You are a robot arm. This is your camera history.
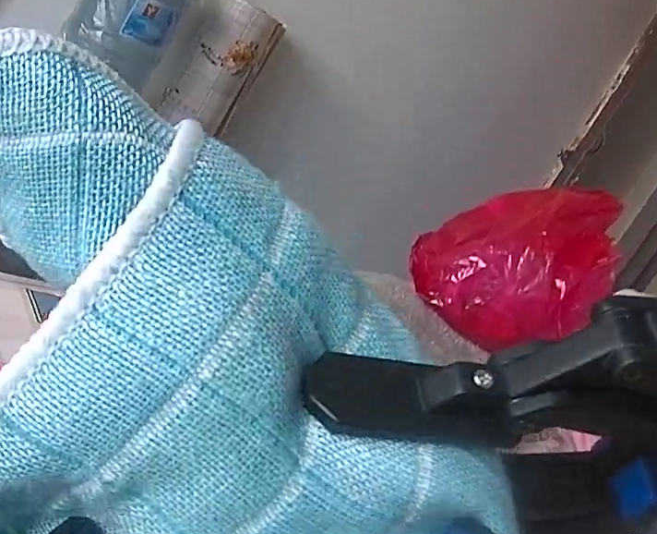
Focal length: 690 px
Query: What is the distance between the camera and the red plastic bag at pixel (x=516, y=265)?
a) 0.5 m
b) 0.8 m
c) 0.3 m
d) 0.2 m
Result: b
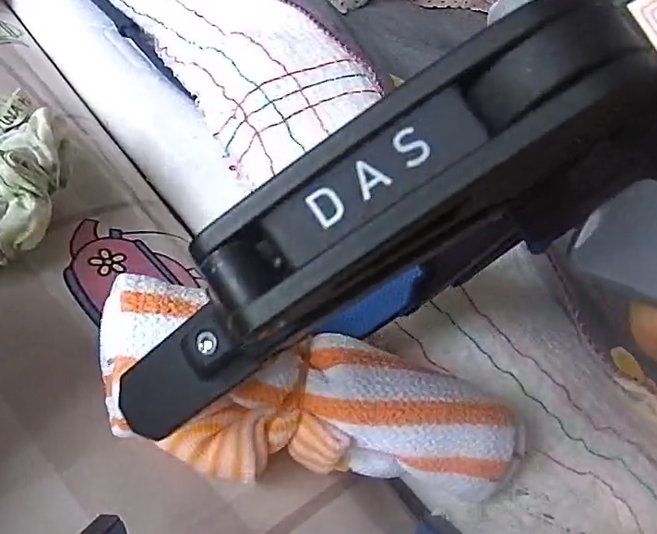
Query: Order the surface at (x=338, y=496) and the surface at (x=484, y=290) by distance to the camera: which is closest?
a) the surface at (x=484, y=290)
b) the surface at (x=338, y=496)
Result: b
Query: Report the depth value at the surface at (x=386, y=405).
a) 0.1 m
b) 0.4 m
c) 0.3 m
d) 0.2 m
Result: d
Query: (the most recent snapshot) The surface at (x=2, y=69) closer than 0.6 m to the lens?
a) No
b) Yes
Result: b
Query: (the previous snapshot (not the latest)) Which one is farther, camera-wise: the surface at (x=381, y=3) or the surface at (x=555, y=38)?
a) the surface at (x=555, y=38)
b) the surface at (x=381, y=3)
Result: a
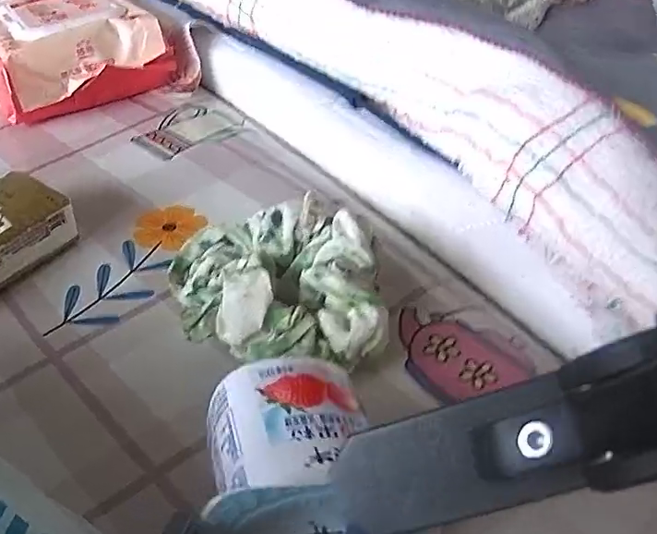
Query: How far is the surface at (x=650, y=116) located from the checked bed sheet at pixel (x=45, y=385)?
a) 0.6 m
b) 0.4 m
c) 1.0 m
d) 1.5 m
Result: b
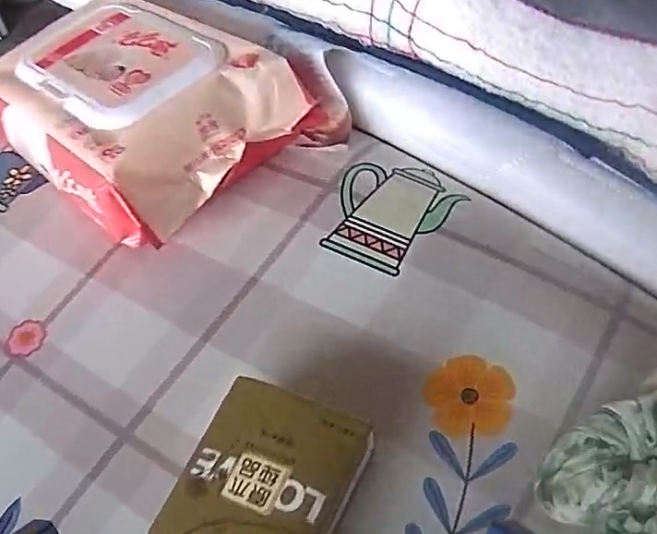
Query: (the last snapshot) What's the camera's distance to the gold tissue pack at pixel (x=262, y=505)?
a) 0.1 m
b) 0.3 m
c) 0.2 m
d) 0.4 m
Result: c
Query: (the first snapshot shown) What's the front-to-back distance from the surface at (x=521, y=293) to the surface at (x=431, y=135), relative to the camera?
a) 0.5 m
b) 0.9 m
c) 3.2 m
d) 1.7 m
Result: d
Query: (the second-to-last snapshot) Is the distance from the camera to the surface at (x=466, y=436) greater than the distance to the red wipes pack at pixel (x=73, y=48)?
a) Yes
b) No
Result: b
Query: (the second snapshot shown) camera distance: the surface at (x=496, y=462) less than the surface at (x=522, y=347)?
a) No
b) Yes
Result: b
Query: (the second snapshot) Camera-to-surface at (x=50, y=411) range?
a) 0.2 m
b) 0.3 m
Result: a
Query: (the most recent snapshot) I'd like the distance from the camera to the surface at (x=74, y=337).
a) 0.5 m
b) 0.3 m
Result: b
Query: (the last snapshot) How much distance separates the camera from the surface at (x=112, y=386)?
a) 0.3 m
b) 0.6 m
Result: a
